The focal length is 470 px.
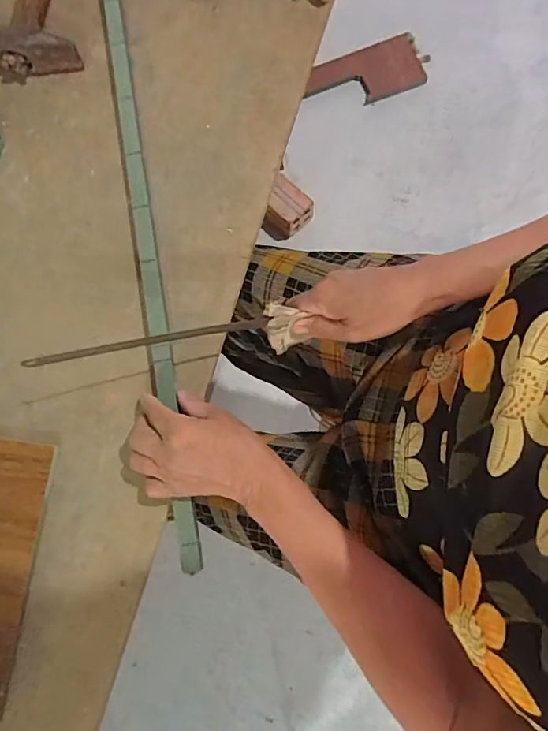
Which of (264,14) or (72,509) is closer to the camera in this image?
(72,509)

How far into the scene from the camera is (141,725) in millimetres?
891

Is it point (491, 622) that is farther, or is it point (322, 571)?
point (322, 571)

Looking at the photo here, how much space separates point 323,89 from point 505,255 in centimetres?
94.5

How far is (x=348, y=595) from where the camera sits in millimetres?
341

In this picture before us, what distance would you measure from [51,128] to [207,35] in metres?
0.21

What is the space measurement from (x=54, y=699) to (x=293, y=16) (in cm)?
73.6

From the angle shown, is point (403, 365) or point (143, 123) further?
point (143, 123)

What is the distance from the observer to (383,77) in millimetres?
1111

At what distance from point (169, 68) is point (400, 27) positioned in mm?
912

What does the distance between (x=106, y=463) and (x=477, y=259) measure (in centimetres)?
37.6

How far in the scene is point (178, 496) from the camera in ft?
1.36

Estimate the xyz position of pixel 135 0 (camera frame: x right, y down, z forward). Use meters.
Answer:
(-0.165, -0.432, 0.539)

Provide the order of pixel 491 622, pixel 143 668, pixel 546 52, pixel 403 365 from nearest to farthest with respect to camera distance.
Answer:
1. pixel 491 622
2. pixel 403 365
3. pixel 143 668
4. pixel 546 52

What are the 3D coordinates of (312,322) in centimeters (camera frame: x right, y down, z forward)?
(3.3, -4.0, 42.0)

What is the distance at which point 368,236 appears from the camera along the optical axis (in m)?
1.05

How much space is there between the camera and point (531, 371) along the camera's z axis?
0.25m

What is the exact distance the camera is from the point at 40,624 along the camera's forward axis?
16.72 inches

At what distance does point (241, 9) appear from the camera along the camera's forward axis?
0.54 m

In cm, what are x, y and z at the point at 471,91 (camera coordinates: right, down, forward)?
(47.7, -66.8, 112.6)

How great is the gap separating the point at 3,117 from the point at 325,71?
841mm

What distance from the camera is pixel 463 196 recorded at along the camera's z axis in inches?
41.89

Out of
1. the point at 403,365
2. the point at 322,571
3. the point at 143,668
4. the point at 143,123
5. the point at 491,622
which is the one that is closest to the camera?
the point at 491,622
